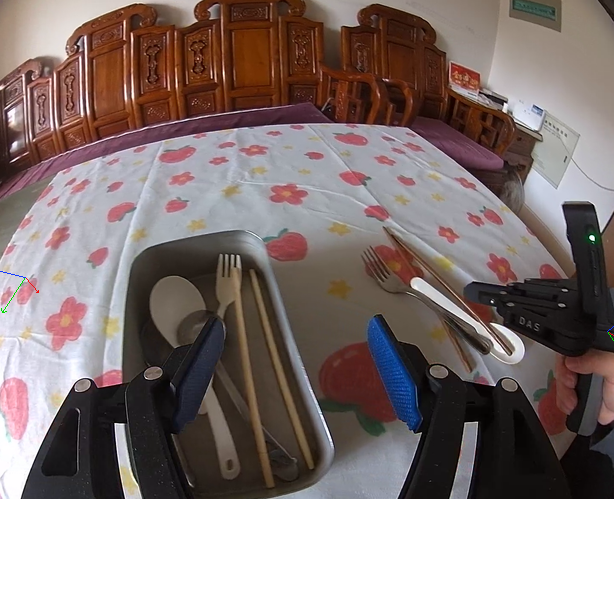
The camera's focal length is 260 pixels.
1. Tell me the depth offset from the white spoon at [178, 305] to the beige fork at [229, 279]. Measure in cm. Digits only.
3.4
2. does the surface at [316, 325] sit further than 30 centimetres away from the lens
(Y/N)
N
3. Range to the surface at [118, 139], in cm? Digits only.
83.6
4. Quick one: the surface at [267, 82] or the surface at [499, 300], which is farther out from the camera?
surface at [267, 82]
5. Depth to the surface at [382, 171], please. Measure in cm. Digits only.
45.3
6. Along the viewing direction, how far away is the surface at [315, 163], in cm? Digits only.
45.0
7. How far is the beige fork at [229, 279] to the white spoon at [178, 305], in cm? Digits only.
5.5
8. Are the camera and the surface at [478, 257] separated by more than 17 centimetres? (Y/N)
Y
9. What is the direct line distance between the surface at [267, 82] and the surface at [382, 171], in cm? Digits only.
90.8
